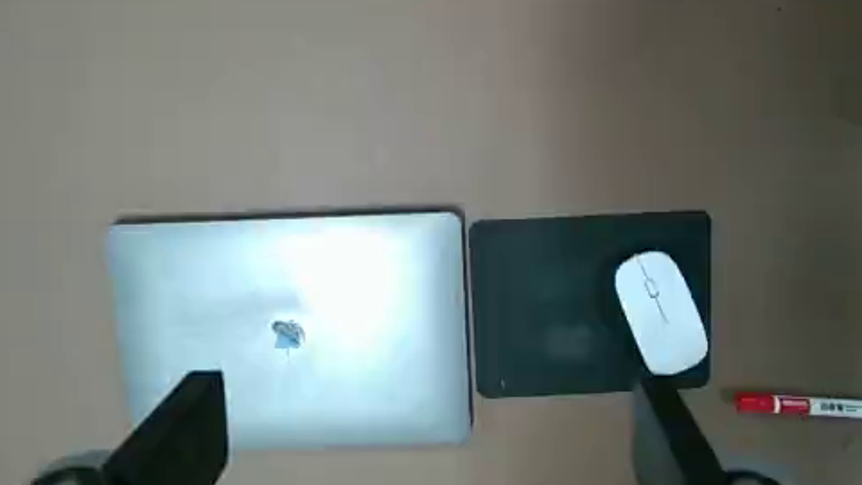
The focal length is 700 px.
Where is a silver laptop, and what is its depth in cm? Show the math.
Pixel: (331, 318)
Edge pixels: (118, 339), (465, 326)
Size in the image = √((465 - 118)² + (339 - 326)²) = 347 px
True size ≈ 30.4 cm
Distance from the camera = focal length × true size / size in the image = 700 × 30.4 / 347 = 61.3 cm
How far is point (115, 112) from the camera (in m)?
0.583
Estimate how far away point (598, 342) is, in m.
0.613
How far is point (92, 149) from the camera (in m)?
0.588
